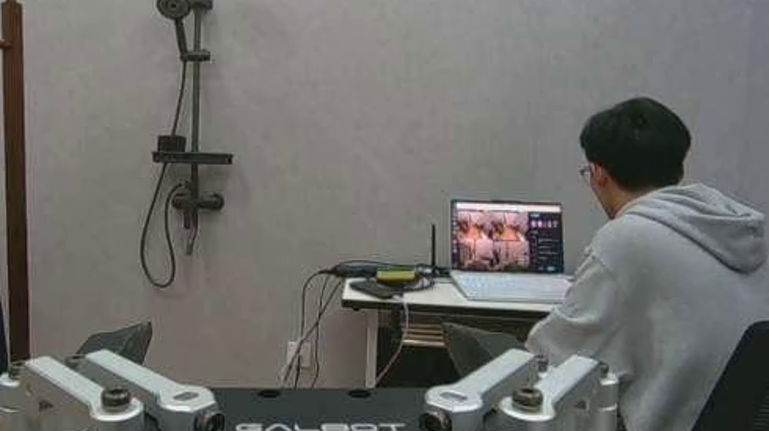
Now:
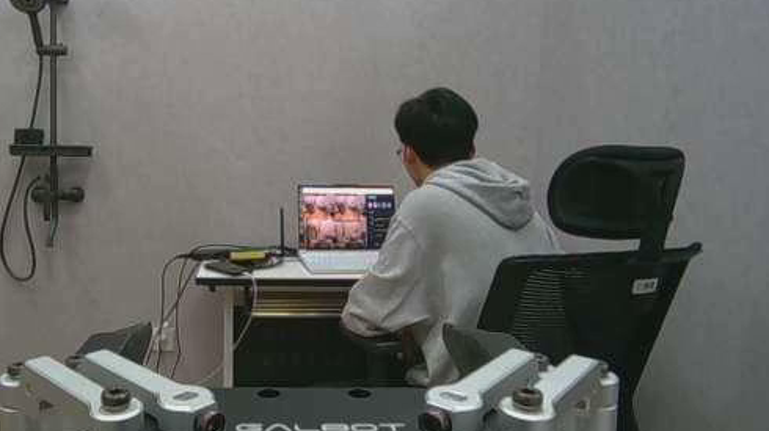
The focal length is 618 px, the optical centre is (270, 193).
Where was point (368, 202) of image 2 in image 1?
[530, 221]
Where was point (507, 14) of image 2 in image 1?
[707, 4]
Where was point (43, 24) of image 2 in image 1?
[187, 29]
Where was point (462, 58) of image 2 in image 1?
[647, 57]
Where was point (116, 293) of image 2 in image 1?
[254, 304]
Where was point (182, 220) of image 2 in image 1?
[323, 231]
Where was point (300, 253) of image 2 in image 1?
[453, 274]
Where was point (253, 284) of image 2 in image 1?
[404, 309]
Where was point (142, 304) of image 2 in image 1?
[280, 319]
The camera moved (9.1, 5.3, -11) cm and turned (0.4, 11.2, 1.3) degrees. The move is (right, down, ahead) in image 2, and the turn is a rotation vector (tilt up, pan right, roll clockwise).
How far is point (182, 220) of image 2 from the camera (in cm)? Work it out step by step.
Same point in image 1: (323, 231)
Lens distortion: small
Corrected for the turn = (323, 231) rotated by (-0.4, -11.2, -1.3) degrees = (203, 236)
Parallax in x = 203 − 182 = 21 px
Pixels from centre = 203 − 270 = -67 px
Depth = (focal length × move right − pixels from centre × move ahead) ÷ parallax = (618 × 9.1 − (-67) × (-11)) ÷ 21 = (5623.8 − 737) ÷ 21 = 4886.8 ÷ 21 = 232.7 cm
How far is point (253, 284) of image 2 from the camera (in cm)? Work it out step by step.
Same point in image 1: (404, 309)
Lens distortion: small
Corrected for the turn = (404, 309) rotated by (-0.4, -11.2, -1.3) degrees = (284, 309)
Parallax in x = 284 − 253 = 31 px
Pixels from centre = 284 − 270 = 14 px
Depth = (focal length × move right − pixels from centre × move ahead) ÷ parallax = (618 × 9.1 − 14 × (-11)) ÷ 31 = (5623.8 − (-154)) ÷ 31 = 5777.8 ÷ 31 = 186.4 cm
